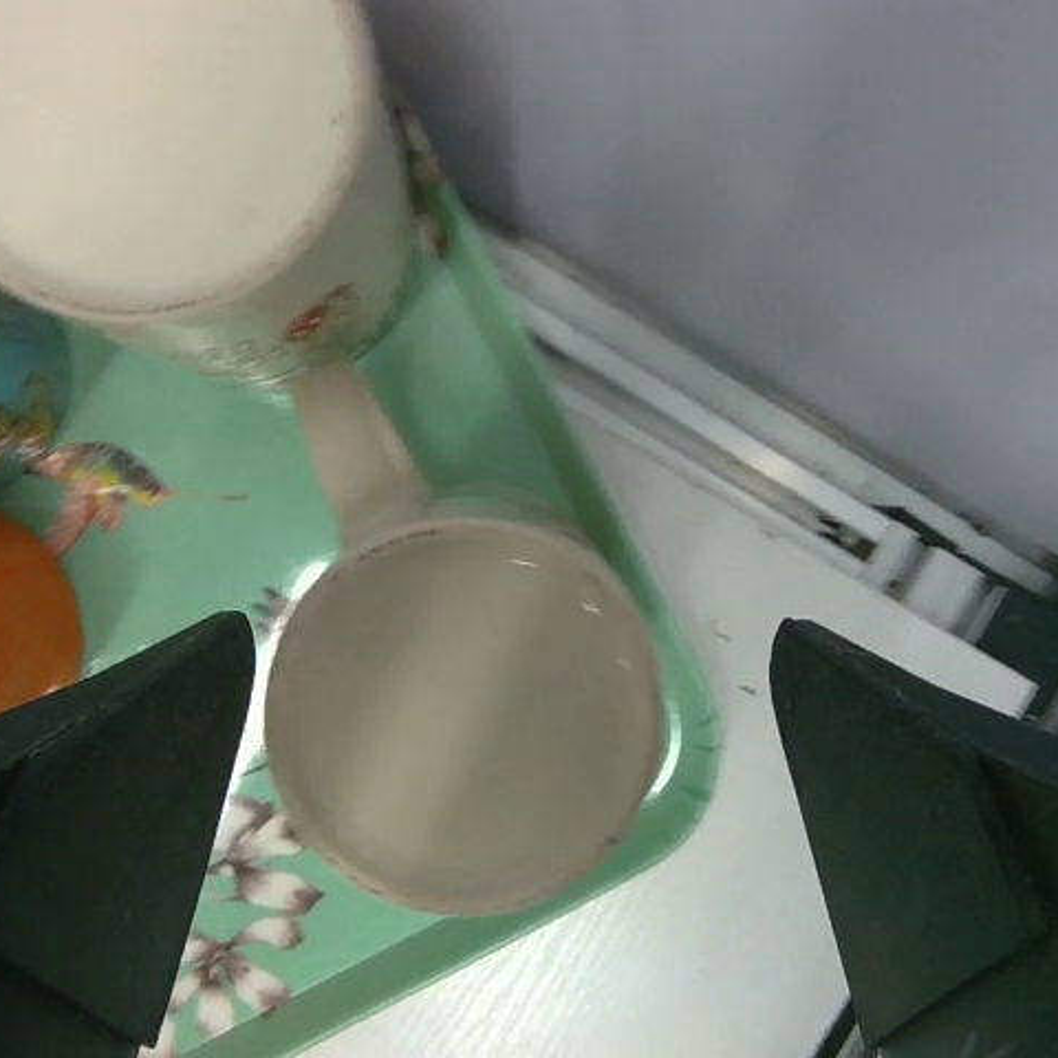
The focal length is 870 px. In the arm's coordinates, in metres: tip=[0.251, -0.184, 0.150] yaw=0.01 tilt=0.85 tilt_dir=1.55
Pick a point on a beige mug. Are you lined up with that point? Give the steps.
Beige mug: pixel (470, 737)
Where the gripper would land, going straight down: (511, 628)
Error right in the image ~ -0.007 m
Error up in the image ~ -0.020 m
Image right, in the arm's axes = (cos(yaw), sin(yaw)) = (cos(0.01), sin(0.01)) = (1.000, 0.010)
Image up, in the arm's axes = (-sin(yaw), cos(yaw)) = (-0.010, 1.000)
Move = error right * image right + error up * image up = -0.007 * (1.000, 0.010) + (-0.020) * (-0.010, 1.000) = (-0.007, -0.020) m
New position = tip + move = (0.251, -0.184) + (-0.007, -0.020) = (0.244, -0.204) m
Distance to move = sqrt((-0.007)**2 + (-0.020)**2) = 0.021 m
Lined up (within 0.02 m)? 0.021 >= 0.02, so no
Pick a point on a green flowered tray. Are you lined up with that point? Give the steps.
Green flowered tray: pixel (552, 430)
Where the gripper would land, going straight down: (511, 628)
Error right in the image ~ 0.015 m
Error up in the image ~ 0.048 m
Image right, in the arm's axes = (cos(yaw), sin(yaw)) = (cos(0.01), sin(0.01)) = (1.000, 0.010)
Image up, in the arm's axes = (-sin(yaw), cos(yaw)) = (-0.010, 1.000)
Move = error right * image right + error up * image up = 0.015 * (1.000, 0.010) + 0.048 * (-0.010, 1.000) = (0.015, 0.048) m
New position = tip + move = (0.251, -0.184) + (0.015, 0.048) = (0.266, -0.136) m
Distance to move = sqrt(0.015**2 + 0.048**2) = 0.050 m
Lined up (within 0.02 m)? 0.050 >= 0.02, so no
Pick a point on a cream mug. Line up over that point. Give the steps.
Cream mug: pixel (137, 153)
Where the gripper would land, going straight down: (511, 628)
Error right in the image ~ -0.077 m
Error up in the image ~ 0.096 m
Image right, in the arm's axes = (cos(yaw), sin(yaw)) = (cos(0.01), sin(0.01)) = (1.000, 0.010)
Image up, in the arm's axes = (-sin(yaw), cos(yaw)) = (-0.010, 1.000)
Move = error right * image right + error up * image up = -0.077 * (1.000, 0.010) + 0.096 * (-0.010, 1.000) = (-0.078, 0.095) m
New position = tip + move = (0.251, -0.184) + (-0.078, 0.095) = (0.173, -0.089) m
Distance to move = sqrt((-0.078)**2 + 0.095**2) = 0.123 m
Lined up already (within 0.02 m)? 0.123 >= 0.02, so no
